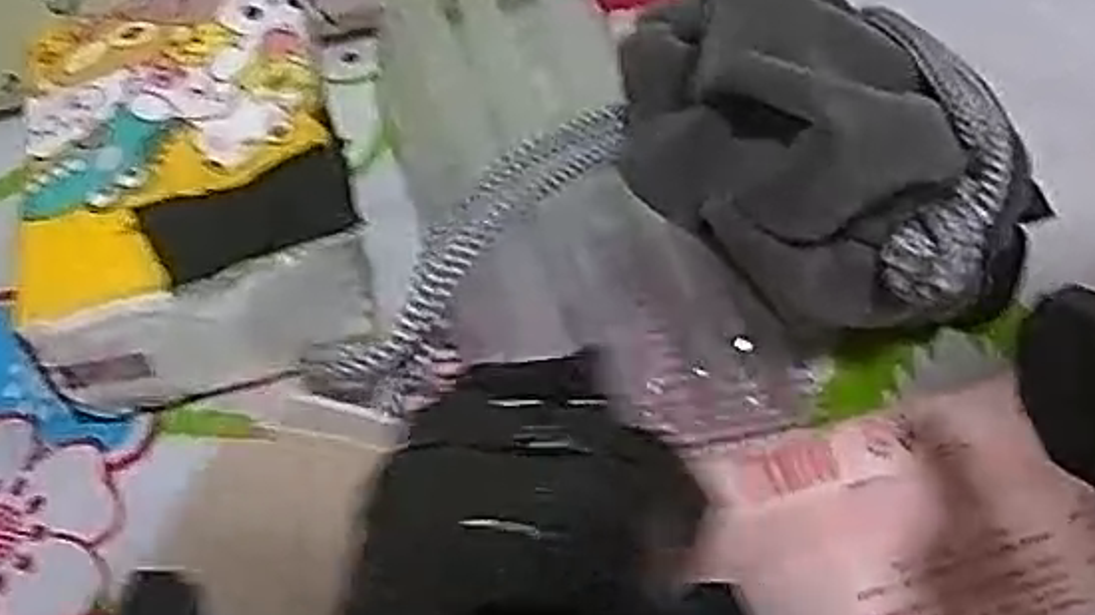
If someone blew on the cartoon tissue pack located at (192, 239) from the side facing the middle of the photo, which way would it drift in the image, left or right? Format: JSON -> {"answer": "left"}
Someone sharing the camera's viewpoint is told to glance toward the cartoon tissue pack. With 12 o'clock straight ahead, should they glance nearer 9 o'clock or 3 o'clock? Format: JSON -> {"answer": "9 o'clock"}
